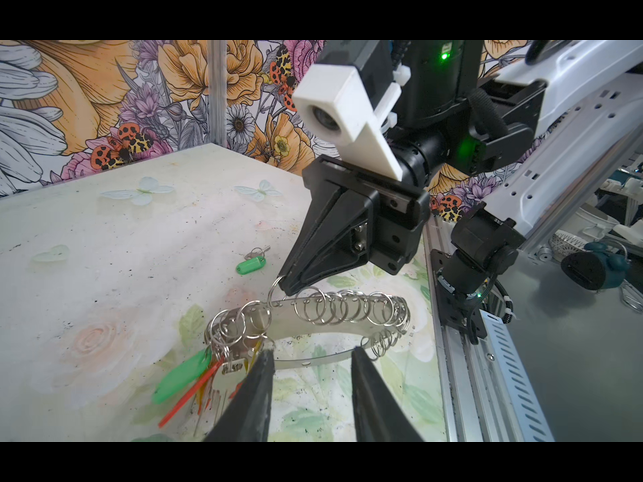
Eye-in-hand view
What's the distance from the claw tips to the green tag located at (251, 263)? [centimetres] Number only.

29.1

